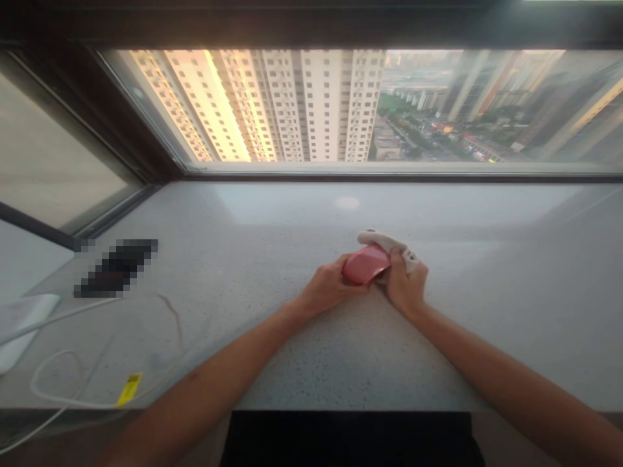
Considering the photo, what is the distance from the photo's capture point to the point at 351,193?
2.158 feet

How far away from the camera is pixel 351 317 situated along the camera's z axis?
0.35m

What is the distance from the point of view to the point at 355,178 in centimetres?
72.1

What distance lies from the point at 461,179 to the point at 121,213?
1.09 m

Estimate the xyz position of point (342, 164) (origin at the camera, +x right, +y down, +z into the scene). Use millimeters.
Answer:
(120, -357, 767)

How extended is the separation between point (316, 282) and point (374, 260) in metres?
0.11

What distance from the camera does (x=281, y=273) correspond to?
1.415ft

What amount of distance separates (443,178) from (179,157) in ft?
3.03

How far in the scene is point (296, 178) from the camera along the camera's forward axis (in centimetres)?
75.3

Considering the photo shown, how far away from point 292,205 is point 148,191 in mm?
499

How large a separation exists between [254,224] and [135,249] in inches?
10.81

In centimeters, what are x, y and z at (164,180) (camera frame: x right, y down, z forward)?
(-51.0, -24.8, 74.6)

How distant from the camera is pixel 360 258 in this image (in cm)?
33.6

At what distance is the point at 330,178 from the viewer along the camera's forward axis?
74.2 centimetres

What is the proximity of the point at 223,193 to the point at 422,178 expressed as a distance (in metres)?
0.69

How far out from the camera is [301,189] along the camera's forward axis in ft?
2.27

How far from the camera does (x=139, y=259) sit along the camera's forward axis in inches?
20.19

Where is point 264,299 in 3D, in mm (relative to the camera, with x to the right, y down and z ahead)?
(-88, 164, 391)
